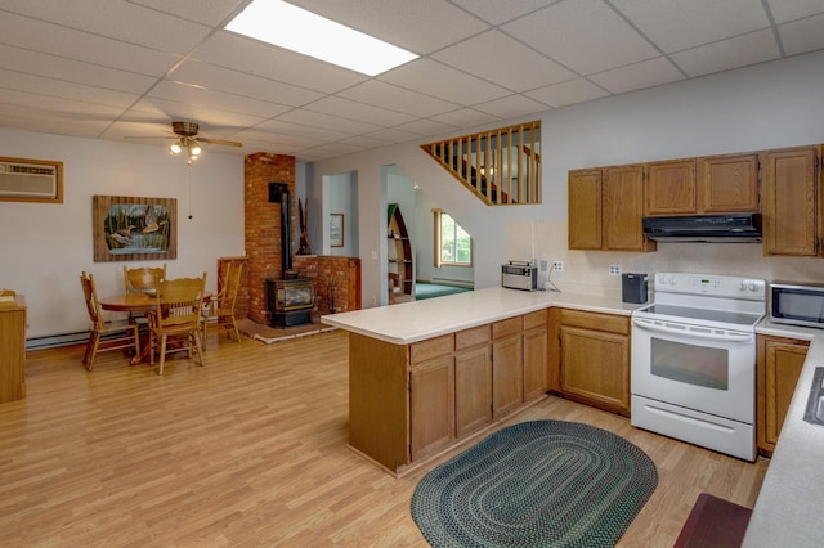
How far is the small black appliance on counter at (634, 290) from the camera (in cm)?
365.4
